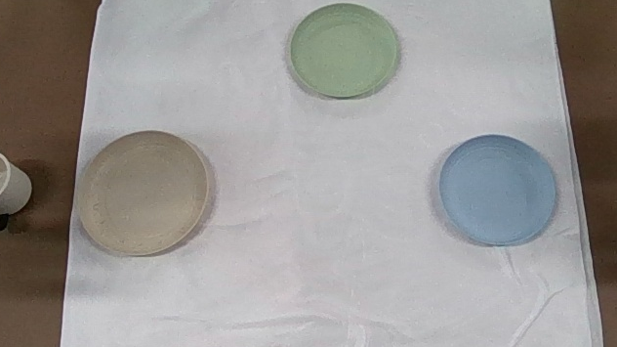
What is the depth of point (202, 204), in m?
1.106
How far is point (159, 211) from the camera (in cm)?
111.0
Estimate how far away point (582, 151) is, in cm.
114.2
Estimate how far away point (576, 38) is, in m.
1.223
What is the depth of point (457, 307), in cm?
103.9
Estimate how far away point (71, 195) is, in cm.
112.1
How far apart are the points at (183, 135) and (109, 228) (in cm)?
20.6
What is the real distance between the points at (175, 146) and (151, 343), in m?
0.346
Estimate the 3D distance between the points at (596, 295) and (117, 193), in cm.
84.5
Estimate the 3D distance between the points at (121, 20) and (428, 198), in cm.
69.5
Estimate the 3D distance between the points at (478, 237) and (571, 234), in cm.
16.0
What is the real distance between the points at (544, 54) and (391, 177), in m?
0.386
